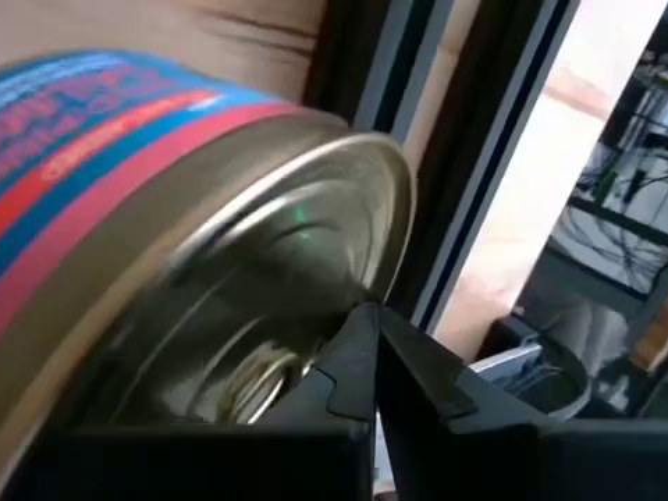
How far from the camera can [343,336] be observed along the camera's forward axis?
87 mm

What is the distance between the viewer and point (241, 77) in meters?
0.098

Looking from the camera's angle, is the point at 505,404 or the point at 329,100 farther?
the point at 329,100

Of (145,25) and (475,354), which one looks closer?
(145,25)

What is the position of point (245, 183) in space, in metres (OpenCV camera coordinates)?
(-0.012, -0.009, 0.062)

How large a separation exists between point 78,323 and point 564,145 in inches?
7.48

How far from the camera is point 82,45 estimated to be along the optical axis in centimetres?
7.7

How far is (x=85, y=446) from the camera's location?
3.5cm

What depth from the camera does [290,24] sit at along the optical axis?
9.9 centimetres

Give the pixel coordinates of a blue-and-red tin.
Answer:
(89, 251)

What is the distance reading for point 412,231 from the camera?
15.0 cm

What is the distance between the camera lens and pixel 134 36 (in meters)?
0.082

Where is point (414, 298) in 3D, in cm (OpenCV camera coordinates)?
(2.8, 1.7, 15.6)

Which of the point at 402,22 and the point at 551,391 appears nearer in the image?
the point at 402,22

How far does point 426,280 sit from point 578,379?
0.475 feet

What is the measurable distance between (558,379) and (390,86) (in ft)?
0.659

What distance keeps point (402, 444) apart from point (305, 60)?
84 millimetres

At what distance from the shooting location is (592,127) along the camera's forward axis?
0.642ft
